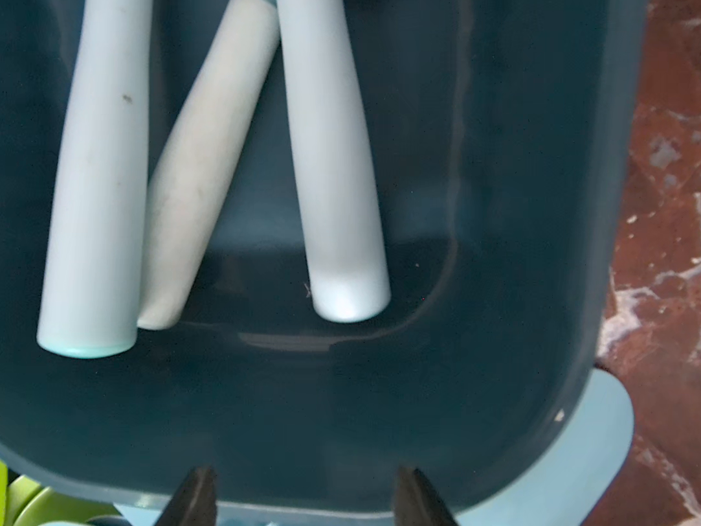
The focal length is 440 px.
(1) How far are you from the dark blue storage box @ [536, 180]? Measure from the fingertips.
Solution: 8.1 centimetres
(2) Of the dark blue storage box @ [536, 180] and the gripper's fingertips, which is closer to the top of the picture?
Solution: the dark blue storage box @ [536, 180]
